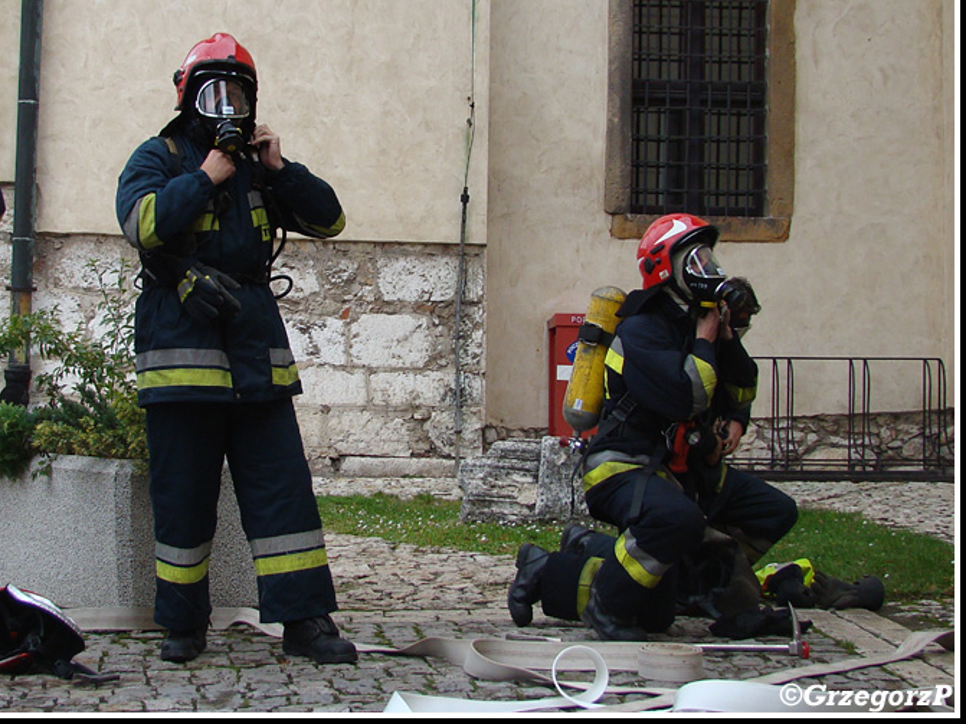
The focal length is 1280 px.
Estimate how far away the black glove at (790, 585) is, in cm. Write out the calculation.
Edges: (764, 585), (811, 585)
Actual size ≈ 18.0 cm
Apparent size = 811 − 764 = 47 px
Depth = focal length × actual size ÷ apparent size = 1280 × 18.0 ÷ 47 = 490.2 cm
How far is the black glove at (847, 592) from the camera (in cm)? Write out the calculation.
Edges: (810, 590), (885, 595)
Actual size ≈ 28.9 cm
Apparent size = √((885 − 810)² + (595 − 590)²) = 75 px
Depth = focal length × actual size ÷ apparent size = 1280 × 28.9 ÷ 75 = 493.2 cm
